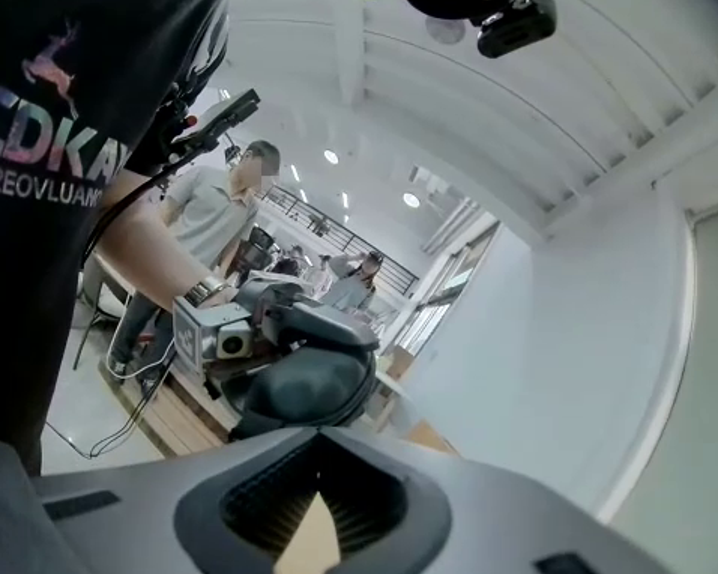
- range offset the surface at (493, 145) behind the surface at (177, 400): 1.6 feet
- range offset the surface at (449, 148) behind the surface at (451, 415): 1.3 feet
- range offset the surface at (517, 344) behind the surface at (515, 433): 1.5 feet
